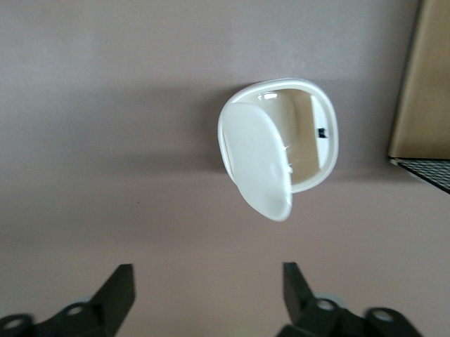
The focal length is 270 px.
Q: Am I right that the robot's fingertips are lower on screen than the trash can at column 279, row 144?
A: yes
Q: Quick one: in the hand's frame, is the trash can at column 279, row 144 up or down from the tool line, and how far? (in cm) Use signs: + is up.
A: +6.2
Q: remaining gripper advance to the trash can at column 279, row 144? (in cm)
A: 12.1
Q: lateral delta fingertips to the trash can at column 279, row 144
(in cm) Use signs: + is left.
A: -6.0
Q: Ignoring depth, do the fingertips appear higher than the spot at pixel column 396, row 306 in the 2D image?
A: yes
